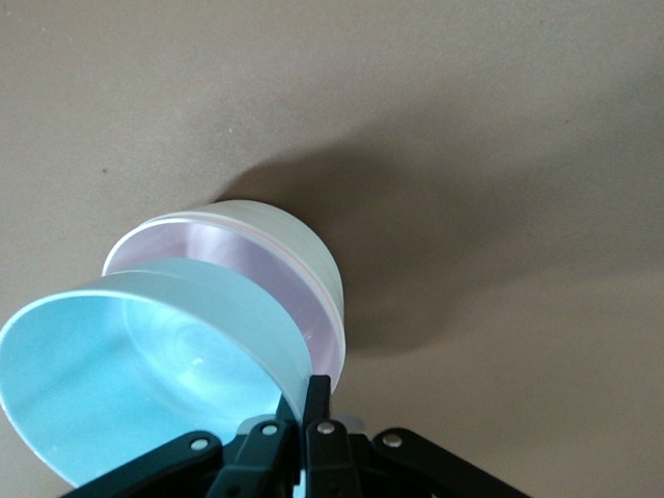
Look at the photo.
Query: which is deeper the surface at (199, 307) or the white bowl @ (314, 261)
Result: the white bowl @ (314, 261)
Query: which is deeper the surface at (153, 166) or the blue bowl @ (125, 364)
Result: the surface at (153, 166)
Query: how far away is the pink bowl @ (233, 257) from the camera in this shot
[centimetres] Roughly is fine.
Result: 18 cm
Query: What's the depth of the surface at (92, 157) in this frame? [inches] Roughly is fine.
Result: 8 in
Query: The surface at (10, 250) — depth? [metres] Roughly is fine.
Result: 0.26 m
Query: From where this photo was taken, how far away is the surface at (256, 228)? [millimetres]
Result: 168 mm
